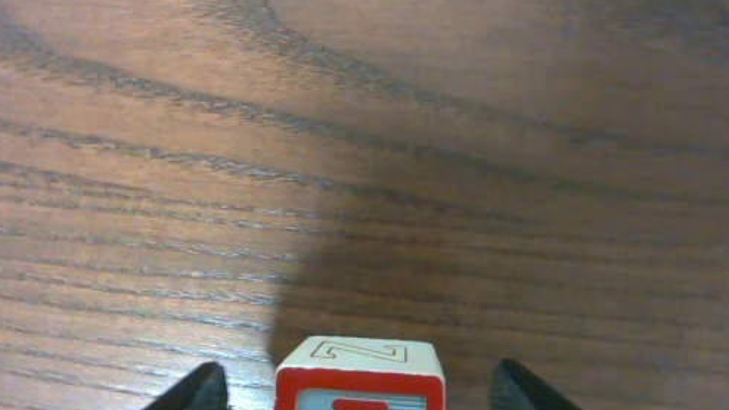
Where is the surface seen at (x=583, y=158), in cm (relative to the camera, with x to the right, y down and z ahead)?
(5.0, -1.1, 11.1)

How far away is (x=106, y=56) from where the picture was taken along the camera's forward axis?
0.396ft

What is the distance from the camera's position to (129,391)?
0.369 ft

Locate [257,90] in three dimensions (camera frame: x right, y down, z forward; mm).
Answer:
(-26, -28, 117)

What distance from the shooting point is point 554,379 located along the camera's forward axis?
10.7 centimetres

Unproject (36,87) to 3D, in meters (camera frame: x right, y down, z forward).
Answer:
(-0.084, -0.030, 0.121)

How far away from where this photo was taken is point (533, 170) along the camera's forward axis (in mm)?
111

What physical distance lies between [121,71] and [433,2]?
0.260ft

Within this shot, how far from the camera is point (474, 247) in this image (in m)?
0.110

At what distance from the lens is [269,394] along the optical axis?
0.110 m

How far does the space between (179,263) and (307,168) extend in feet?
0.127

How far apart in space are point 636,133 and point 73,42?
14.0 cm

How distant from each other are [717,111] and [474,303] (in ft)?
0.230

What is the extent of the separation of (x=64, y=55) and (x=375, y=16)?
8.0 centimetres

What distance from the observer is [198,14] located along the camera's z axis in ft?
0.394

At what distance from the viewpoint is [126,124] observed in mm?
119

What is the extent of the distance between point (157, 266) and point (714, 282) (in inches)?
5.07

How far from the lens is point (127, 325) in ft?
0.374
